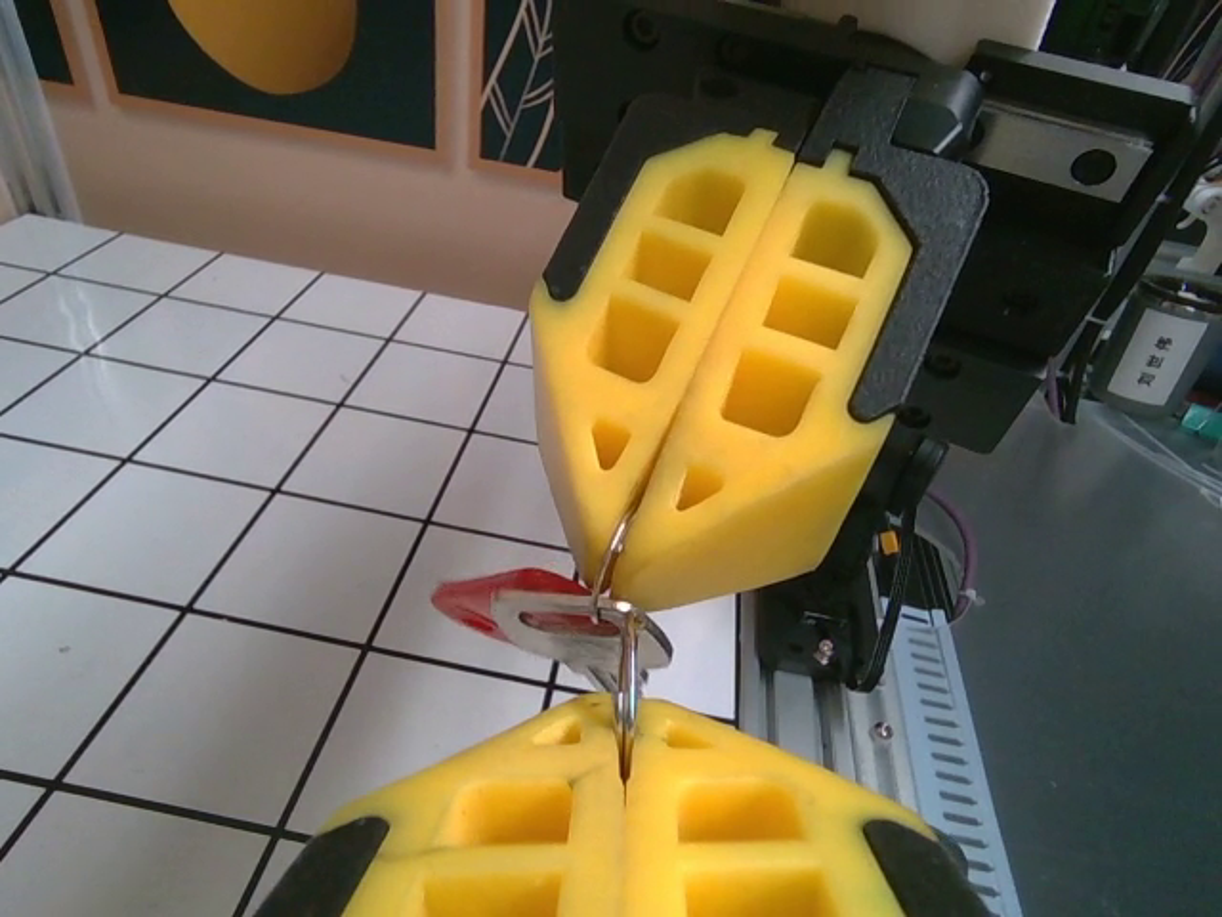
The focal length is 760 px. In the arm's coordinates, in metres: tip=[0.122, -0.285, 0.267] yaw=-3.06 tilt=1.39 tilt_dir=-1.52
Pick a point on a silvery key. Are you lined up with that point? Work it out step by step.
Silvery key: at (583, 619)
Going straight down, the gripper lands at: (618, 737)
Error right in the picture: about -0.005 m
Error up in the picture: about 0.014 m
Picture right, in the arm's axes = (cos(yaw), sin(yaw)) = (cos(-3.06), sin(-3.06)) = (-0.997, -0.082)
Picture up, in the arm's axes = (-sin(yaw), cos(yaw)) = (0.082, -0.997)
Move = error right * picture right + error up * picture up = -0.005 * (-0.997, -0.082) + 0.014 * (0.082, -0.997) = (0.006, -0.014) m
Target = tip + move = (0.122, -0.285) + (0.006, -0.014) = (0.128, -0.299) m
Length of the move = sqrt(0.006^2 + (-0.014)^2) = 0.015 m
Lined up (within 0.02 m)? 0.015 < 0.02, so yes
